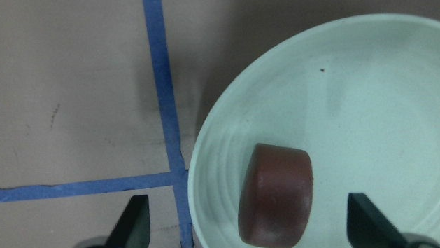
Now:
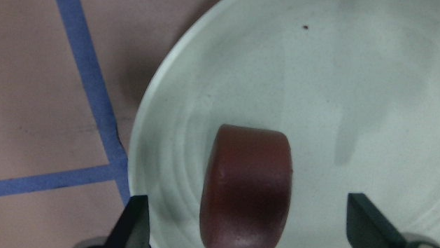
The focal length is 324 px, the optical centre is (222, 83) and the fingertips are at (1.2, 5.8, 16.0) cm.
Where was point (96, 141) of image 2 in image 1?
[163, 152]
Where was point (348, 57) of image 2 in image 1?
[354, 93]
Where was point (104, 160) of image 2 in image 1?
[166, 168]
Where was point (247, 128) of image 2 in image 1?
[276, 147]
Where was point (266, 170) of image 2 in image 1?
[291, 181]
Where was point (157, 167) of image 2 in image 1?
[205, 177]
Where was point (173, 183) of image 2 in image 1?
[216, 190]
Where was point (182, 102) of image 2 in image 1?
[227, 125]
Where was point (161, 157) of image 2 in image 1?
[209, 169]
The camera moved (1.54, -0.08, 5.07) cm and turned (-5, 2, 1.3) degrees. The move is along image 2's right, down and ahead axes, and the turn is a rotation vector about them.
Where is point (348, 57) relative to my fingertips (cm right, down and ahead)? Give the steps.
Match in image 1: (354, 93)
Lens distortion: small
Corrected for the turn = (354, 93) rotated by (5, -2, -1.3) degrees = (341, 62)
Shift in x = 341 − 348 = -7 px, too small to triangulate
Depth ≈ 14.8 cm
Right of the camera = (x − centre x) × depth ÷ focal length = (348 − 222) × 14.8 ÷ 324 = 5.8 cm
Down from the camera = (y − centre y) × depth ÷ focal length = (57 − 83) × 14.8 ÷ 324 = -1.2 cm
From the fingertips = (right, down, depth) − fingertips = (5.8, -1.2, 14.8) − (1.2, 5.8, 16.0) = (4.6, -7.0, -1.2) cm
Would the fingertips close on that exact spot? no
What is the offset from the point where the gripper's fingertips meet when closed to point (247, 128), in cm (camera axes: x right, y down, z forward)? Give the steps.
Match in image 1: (276, 147)
Lens distortion: small
Corrected for the turn = (276, 147) rotated by (5, -2, -1.3) degrees = (265, 117)
Shift in x = 265 − 247 = 18 px
Pixels from centre = 265 − 222 = 43 px
Depth = (focal length × move right − pixels from centre × move ahead) ÷ shift = (324 × 1.54 − 43 × 5.07) ÷ 18 = (498.96 − 218.01) ÷ 18 = 280.95 ÷ 18 = 15.6 cm
Right of the camera = (x − centre x) × depth ÷ focal length = (247 − 222) × 15.6 ÷ 324 = 1.2 cm
Down from the camera = (y − centre y) × depth ÷ focal length = (128 − 83) × 15.6 ÷ 324 = 2.2 cm
From the fingertips = (right, down, depth) − fingertips = (1.2, 2.2, 15.6) − (1.2, 5.8, 16.0) = (0.0, -3.6, -0.4) cm
Would the fingertips close on that exact spot? no
